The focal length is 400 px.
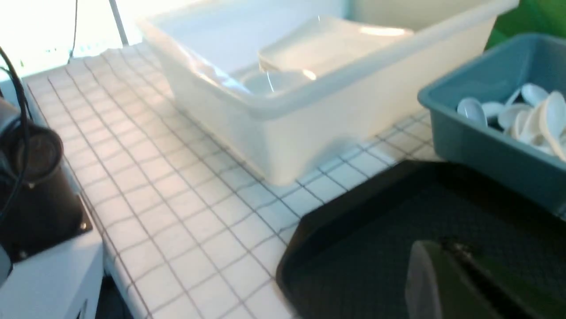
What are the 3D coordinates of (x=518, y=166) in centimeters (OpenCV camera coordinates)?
(25.9, -0.1, 46.0)

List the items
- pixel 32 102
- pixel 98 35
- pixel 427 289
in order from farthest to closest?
pixel 98 35
pixel 32 102
pixel 427 289

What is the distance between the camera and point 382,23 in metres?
0.863

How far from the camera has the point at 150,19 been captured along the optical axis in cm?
64.9

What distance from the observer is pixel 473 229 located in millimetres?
466

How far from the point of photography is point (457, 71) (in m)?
0.564

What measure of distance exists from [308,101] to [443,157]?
227mm

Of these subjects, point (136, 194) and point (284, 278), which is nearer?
point (284, 278)

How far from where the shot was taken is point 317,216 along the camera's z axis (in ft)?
1.484

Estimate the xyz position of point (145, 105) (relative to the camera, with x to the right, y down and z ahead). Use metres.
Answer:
(-0.267, -0.113, 0.737)

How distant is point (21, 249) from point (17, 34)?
83.6 centimetres

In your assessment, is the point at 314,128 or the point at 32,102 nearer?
the point at 314,128

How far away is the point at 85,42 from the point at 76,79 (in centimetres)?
38.9

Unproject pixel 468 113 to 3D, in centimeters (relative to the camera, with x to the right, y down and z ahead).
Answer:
(25.8, -7.8, 58.7)

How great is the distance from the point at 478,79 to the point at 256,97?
36.0 cm

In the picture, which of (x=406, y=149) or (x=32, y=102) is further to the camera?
(x=32, y=102)

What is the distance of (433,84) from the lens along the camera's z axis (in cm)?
54.5

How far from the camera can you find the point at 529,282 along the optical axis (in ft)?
1.345

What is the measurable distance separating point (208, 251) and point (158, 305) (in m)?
0.078

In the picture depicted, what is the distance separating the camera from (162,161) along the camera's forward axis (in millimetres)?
603

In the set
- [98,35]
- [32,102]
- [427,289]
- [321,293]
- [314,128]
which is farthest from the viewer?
[98,35]

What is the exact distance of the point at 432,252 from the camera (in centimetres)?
10.1

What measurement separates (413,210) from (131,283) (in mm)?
338
